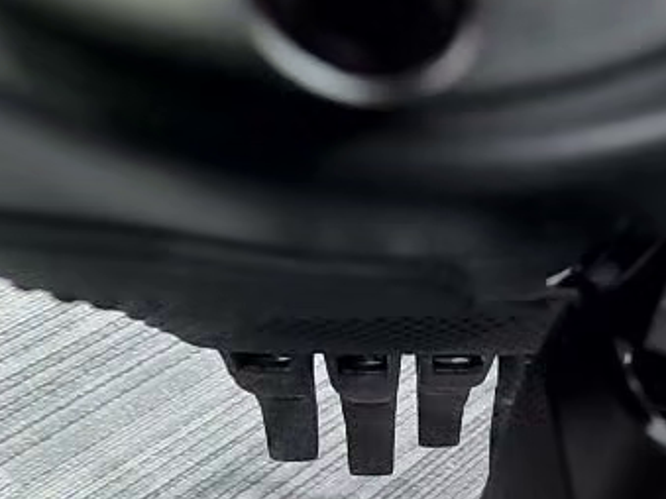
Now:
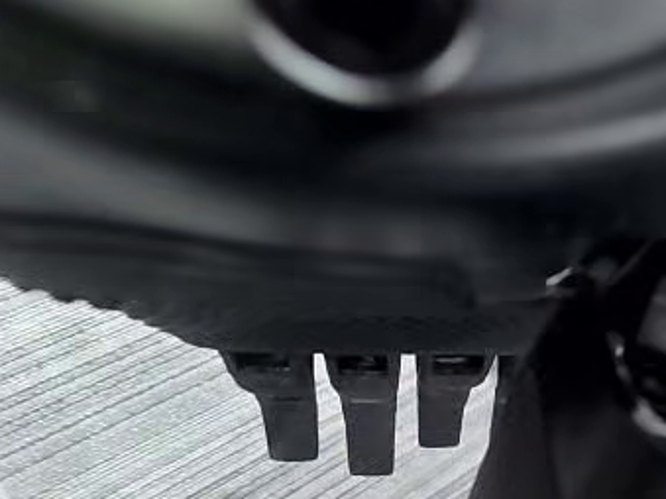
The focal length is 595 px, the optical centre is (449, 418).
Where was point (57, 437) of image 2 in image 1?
[53, 418]
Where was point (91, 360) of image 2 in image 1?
[77, 340]
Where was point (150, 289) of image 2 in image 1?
on the gripper
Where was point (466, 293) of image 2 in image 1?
on the gripper
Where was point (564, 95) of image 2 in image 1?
on the gripper
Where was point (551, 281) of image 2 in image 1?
on the gripper
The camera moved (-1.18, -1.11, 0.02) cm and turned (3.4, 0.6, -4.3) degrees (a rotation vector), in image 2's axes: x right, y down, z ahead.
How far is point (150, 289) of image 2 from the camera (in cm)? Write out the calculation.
Match in image 1: it moves with the camera, so can't triangulate
Depth ≈ 7.0 cm
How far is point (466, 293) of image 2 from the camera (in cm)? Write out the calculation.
Match in image 1: it moves with the camera, so can't triangulate
Depth ≈ 7.3 cm
